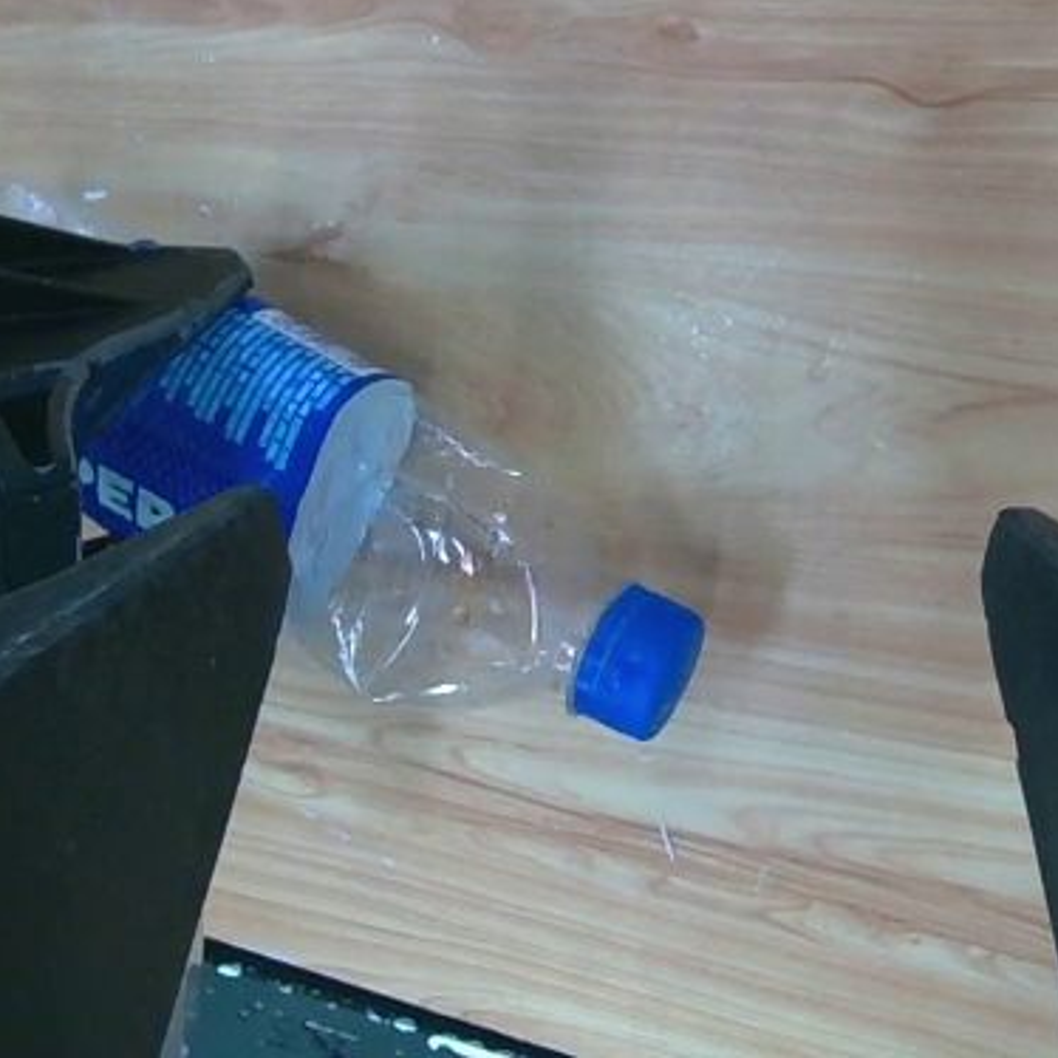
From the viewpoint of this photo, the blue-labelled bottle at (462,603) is 30.8cm away.
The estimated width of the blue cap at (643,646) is 2.3cm.
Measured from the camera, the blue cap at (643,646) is 26.4cm away.
